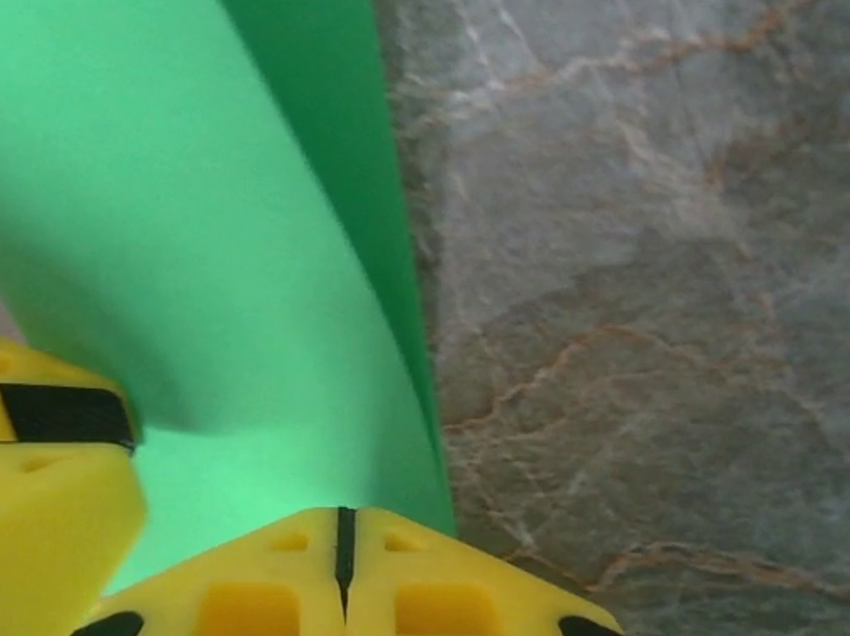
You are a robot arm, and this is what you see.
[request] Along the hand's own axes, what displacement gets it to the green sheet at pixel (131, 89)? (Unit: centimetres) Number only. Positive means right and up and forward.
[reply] (-3.1, 5.7, 2.7)
